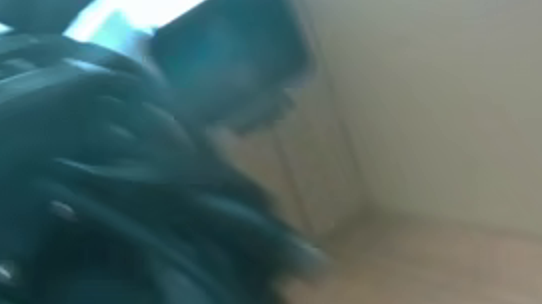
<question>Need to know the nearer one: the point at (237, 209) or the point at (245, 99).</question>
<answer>point at (237, 209)</answer>
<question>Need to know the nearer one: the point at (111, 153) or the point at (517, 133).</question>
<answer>point at (111, 153)</answer>
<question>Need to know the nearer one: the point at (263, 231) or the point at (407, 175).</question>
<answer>point at (263, 231)</answer>
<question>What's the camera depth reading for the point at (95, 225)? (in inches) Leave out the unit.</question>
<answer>4.9</answer>
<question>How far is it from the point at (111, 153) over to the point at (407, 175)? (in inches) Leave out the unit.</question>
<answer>32.1</answer>
